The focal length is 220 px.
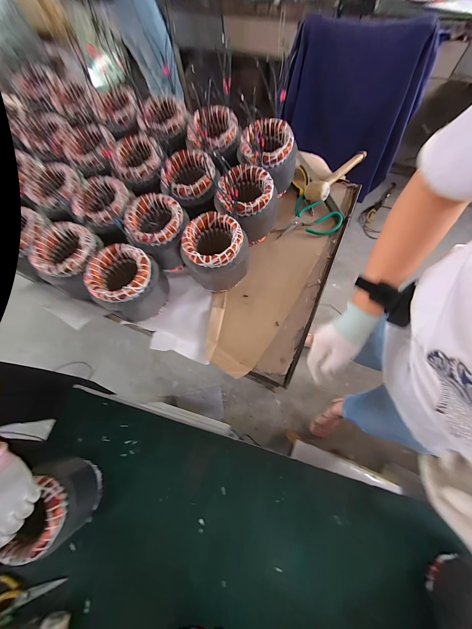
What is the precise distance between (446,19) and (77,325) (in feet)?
7.51

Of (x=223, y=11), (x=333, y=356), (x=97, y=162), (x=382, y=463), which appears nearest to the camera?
(x=333, y=356)

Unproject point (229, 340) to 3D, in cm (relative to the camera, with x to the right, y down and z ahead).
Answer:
(-1.3, 6.4, 54.2)

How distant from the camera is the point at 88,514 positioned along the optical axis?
49.6 centimetres

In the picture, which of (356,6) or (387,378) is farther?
(356,6)

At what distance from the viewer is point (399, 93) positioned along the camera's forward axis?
106.0 cm

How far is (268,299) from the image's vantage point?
575 millimetres

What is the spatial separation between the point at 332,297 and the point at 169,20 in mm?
2095

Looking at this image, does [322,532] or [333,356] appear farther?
[322,532]

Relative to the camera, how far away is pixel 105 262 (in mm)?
508

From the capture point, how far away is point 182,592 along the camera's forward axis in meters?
0.46

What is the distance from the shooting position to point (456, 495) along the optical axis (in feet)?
0.76

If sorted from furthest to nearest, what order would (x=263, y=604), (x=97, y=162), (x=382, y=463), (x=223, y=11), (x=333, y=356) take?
(x=223, y=11)
(x=382, y=463)
(x=97, y=162)
(x=263, y=604)
(x=333, y=356)

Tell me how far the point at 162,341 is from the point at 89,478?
0.36 m

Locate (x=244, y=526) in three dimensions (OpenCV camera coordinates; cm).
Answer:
(2.2, 47.2, 48.5)

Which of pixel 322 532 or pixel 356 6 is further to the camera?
pixel 356 6

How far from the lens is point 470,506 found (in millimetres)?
222

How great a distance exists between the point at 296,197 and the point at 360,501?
79.0cm

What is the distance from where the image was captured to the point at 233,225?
0.49 meters

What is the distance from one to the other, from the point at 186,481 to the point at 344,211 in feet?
2.66

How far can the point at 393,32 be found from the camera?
32.75 inches

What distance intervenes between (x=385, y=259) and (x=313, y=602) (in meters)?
0.70

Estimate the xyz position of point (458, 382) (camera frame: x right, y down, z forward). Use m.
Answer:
(0.228, 0.069, 0.219)
